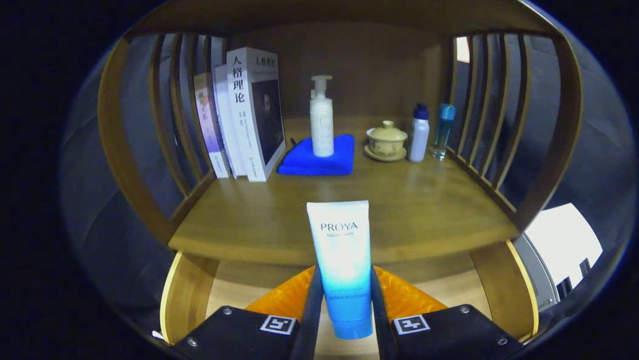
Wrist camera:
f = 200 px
What distance is there between the white pump bottle @ (321, 117) and the blue-and-white tube @ (343, 265)?
Answer:
293 millimeters.
What distance is there between the folded blue cloth @ (315, 162) and the lidded cup @ (386, 140)?
Answer:
138 millimeters.
What distance is there between the point at (494, 127) and the point at (509, 227)?
Answer:
192 millimeters.
